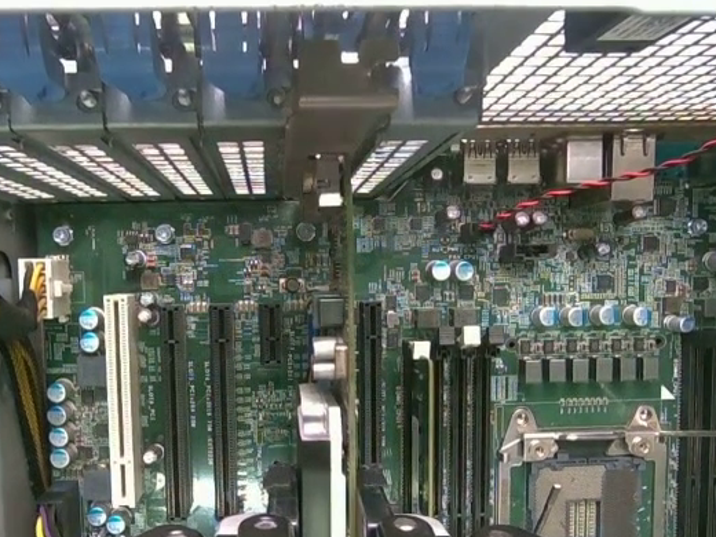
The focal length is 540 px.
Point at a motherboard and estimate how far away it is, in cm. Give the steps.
Location: (521, 386)
Edges: (44, 337), (682, 374)
Size in pixels = sqrt((682 - 44)^2 + (374 - 337)^2) = 639 px
Real size: about 27.6 cm
Distance from the camera = focal length * real size / size in pixels = 540 * 27.6 / 639 = 23.3 cm
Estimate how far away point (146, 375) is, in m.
0.23
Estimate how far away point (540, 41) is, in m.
0.13
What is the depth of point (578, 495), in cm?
23.6
